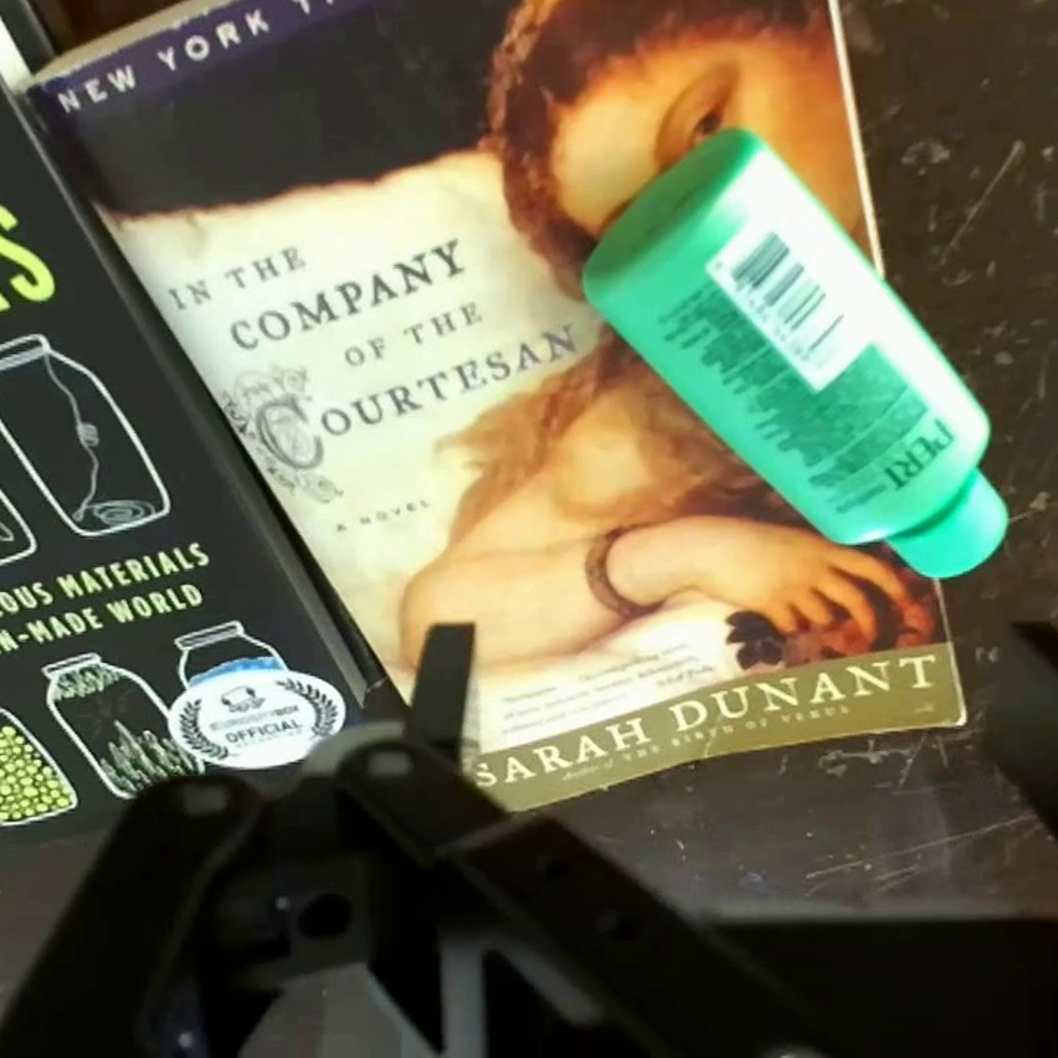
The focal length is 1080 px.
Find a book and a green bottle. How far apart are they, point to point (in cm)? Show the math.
Book: pixel (353, 163), depth: about 18.9 cm
Green bottle: pixel (732, 281), depth: about 17.2 cm
Gap in the image plane: about 6.8 cm
Depth gap = 18.9 - 17.2 = 1.7 cm
Distance = sqrt(gap in the image plane^2 + depth gap^2) = sqrt(6.8^2 + 1.7^2) = 7.0 cm
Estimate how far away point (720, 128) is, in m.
0.187
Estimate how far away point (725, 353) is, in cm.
18.0
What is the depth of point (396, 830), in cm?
10.7
